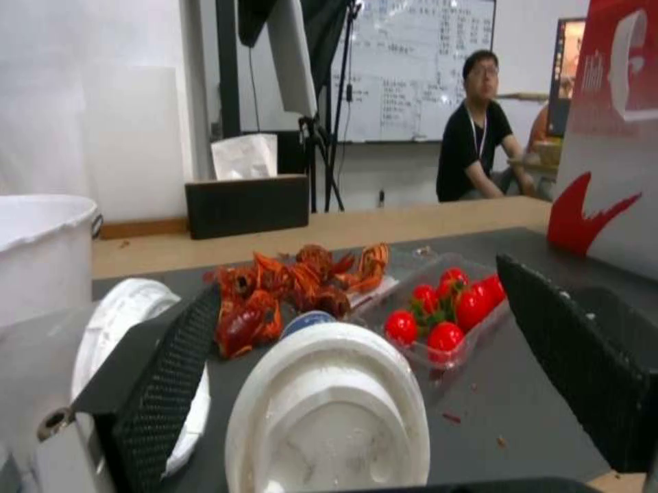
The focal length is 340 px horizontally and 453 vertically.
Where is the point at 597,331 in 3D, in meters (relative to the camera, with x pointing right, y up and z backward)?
(0.061, -0.014, -0.074)

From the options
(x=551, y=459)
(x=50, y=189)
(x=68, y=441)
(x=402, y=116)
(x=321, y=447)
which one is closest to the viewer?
(x=68, y=441)

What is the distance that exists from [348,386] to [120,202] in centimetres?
64.8

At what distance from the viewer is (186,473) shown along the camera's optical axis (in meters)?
0.203

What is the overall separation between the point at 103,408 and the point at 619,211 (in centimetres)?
59.4

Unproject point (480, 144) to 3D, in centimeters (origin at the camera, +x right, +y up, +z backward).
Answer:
(95.0, 49.1, -204.6)

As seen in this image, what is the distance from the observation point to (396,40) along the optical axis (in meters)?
2.588

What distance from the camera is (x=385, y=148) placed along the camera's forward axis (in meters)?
2.953

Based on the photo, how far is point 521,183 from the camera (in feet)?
5.515

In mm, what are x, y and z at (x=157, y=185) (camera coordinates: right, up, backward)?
(-328, 94, -639)

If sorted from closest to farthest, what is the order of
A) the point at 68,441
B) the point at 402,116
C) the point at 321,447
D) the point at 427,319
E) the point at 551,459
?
1. the point at 68,441
2. the point at 321,447
3. the point at 551,459
4. the point at 427,319
5. the point at 402,116

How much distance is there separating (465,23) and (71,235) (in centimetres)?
310.1

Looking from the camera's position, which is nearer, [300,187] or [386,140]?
[300,187]

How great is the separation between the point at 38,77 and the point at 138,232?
25.5cm

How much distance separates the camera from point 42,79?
577mm

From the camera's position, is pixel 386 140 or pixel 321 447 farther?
pixel 386 140

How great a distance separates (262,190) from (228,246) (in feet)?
0.348

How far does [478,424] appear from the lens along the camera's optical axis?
23.3 cm

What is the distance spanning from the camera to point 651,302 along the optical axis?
1.235ft

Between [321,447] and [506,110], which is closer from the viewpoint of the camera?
[321,447]

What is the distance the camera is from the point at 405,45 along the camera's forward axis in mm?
2617

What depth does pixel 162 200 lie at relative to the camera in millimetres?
648

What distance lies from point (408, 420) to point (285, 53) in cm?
136.7
